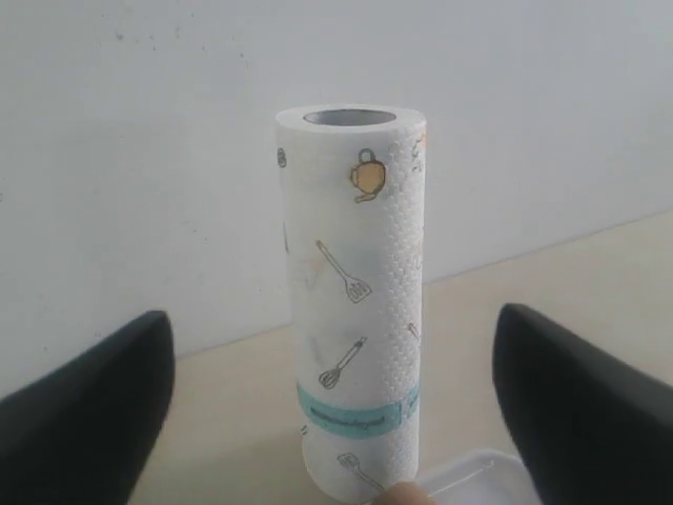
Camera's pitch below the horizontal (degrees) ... 25
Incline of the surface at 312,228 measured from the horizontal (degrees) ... 87
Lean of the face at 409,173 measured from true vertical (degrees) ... 0
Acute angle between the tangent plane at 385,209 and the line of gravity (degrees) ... 0
